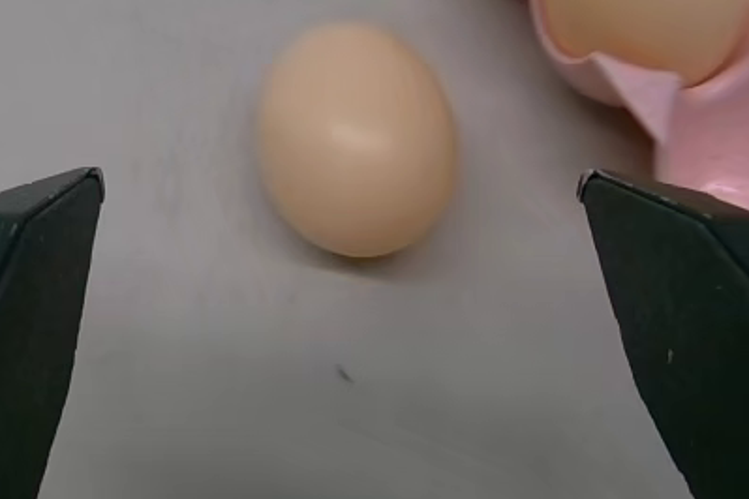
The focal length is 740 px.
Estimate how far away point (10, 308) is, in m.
0.069
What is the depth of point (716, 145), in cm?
15.0
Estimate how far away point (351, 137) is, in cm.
13.3
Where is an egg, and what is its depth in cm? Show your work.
Position in the image: (357, 126)
Endpoints: (357, 23), (357, 256)
Apparent size = 256 - 23 = 233 px
Real size ≈ 4.5 cm
Distance = focal length · real size / apparent size = 740 · 4.5 / 233 = 14.3 cm
